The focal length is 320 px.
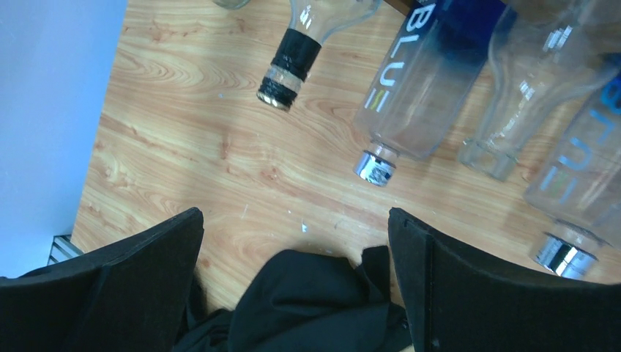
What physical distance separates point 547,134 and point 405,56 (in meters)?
0.159

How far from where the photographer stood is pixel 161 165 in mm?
517

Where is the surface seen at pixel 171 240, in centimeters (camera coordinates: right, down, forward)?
(-4.9, 2.4, 11.3)

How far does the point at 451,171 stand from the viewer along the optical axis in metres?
0.321

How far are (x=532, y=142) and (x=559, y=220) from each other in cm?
10.2

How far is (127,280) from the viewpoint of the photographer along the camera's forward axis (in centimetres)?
8.6

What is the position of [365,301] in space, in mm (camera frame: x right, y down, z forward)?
(61, 135, 332)

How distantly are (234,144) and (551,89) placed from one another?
367mm

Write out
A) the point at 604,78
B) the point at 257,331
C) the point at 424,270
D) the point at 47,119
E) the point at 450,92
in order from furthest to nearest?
the point at 47,119
the point at 257,331
the point at 450,92
the point at 604,78
the point at 424,270

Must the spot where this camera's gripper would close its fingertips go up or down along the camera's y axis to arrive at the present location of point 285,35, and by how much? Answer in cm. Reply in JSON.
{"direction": "up", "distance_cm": 12.0}

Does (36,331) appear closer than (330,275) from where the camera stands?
Yes

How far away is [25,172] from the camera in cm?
56.7

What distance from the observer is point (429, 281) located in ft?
0.323

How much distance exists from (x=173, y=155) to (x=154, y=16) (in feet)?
0.831

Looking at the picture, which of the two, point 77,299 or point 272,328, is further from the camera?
point 272,328

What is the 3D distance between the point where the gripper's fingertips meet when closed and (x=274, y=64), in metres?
0.129

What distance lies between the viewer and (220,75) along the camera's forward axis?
46.9 centimetres

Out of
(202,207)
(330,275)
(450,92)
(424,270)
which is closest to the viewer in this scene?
(424,270)

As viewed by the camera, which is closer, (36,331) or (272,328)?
(36,331)

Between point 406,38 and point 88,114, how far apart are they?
0.617 metres

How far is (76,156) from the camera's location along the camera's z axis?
2.030 feet

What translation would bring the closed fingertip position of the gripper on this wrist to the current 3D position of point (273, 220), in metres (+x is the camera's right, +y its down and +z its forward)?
(-0.039, 0.041, 0.265)

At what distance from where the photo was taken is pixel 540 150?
289mm

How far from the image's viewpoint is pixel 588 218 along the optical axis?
8.20 inches

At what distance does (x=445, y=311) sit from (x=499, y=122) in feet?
0.439

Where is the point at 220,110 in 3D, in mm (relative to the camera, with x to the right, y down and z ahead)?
(-128, -94, 465)

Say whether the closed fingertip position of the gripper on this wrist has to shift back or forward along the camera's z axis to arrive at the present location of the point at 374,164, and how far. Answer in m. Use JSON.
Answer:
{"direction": "forward", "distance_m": 0.122}
